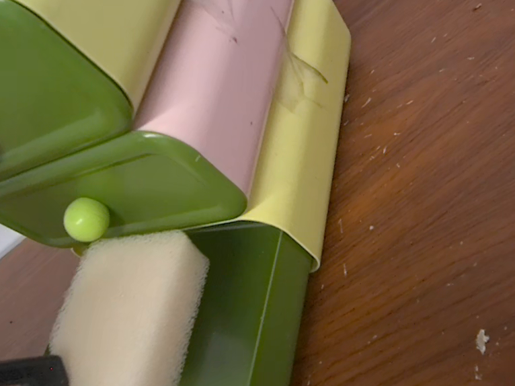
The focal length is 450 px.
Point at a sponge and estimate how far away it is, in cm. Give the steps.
Pixel: (121, 333)
Edge pixels: (50, 343), (179, 376)
Size in pixels = sqrt((179 - 50)**2 + (376 - 343)**2) = 133 px
True size ~ 7.5 cm
Depth = focal length * true size / size in pixels = 450 * 7.5 / 133 = 25.4 cm
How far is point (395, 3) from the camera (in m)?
0.415
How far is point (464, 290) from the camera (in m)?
0.244
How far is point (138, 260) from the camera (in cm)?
26.3
